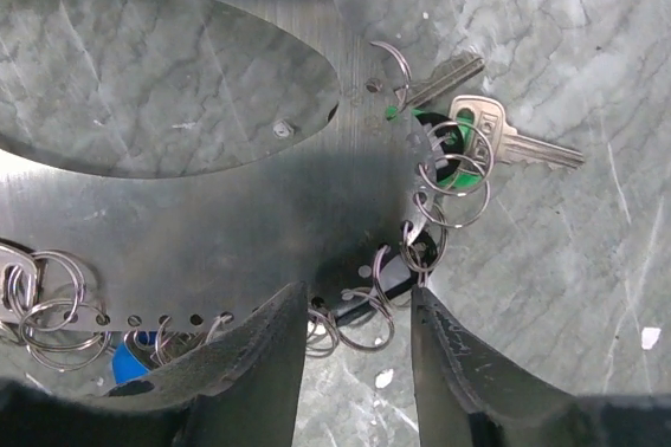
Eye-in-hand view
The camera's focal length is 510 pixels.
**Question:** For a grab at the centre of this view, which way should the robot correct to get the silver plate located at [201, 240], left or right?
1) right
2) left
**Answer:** 2

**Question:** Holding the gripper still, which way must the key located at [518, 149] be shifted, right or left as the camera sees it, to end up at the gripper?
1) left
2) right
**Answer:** 1

